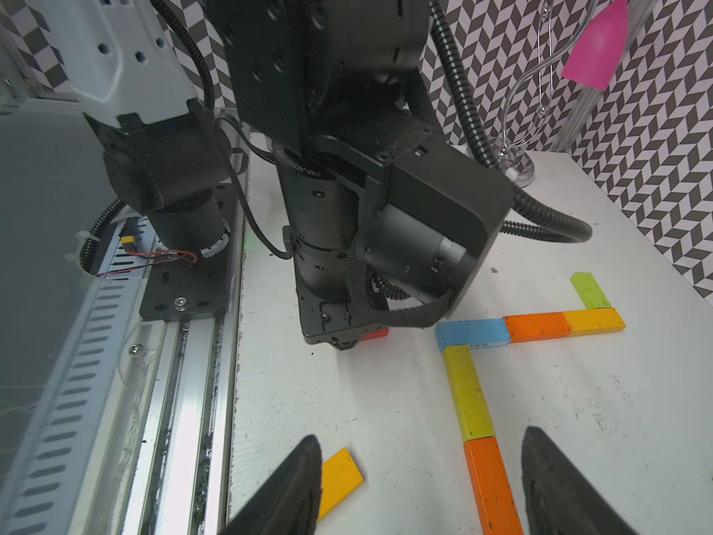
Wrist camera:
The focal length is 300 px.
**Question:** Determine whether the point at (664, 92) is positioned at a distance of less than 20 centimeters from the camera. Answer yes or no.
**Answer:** no

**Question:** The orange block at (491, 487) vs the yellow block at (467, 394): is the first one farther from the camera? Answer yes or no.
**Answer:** no

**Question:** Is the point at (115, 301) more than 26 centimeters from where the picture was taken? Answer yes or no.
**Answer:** yes

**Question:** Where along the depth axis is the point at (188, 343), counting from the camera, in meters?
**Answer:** 0.309 meters

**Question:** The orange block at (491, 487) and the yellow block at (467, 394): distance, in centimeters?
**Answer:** 7.3 centimeters

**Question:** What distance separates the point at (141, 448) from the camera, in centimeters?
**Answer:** 25.3 centimeters

